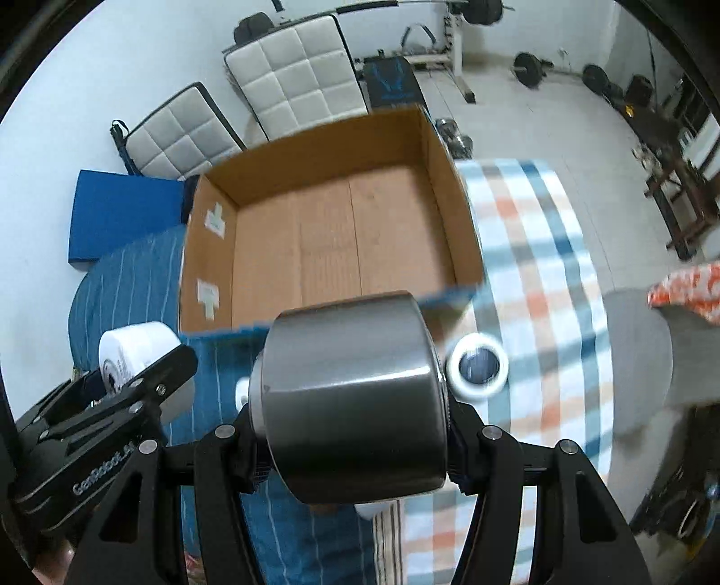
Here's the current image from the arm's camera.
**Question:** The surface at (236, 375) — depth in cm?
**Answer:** 35.8

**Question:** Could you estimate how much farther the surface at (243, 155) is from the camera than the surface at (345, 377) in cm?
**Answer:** 24.4

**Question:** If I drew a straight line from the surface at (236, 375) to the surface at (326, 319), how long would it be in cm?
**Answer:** 32.7

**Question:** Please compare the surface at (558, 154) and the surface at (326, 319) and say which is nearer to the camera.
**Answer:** surface at (326, 319)

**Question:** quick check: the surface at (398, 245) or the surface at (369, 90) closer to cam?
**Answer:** surface at (398, 245)

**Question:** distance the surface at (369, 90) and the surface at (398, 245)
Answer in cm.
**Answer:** 135.7

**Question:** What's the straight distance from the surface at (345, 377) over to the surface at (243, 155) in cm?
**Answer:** 36.7

